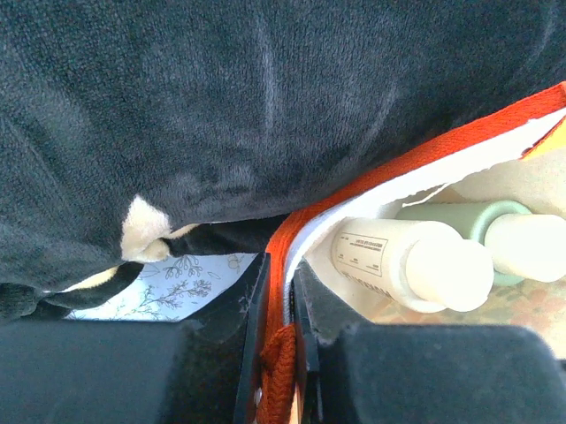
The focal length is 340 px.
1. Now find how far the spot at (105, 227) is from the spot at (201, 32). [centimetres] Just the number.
9.4
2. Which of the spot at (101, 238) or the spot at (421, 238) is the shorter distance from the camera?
spot at (101, 238)
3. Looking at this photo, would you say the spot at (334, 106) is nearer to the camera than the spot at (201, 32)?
No
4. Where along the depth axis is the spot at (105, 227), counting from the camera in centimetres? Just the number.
15.4
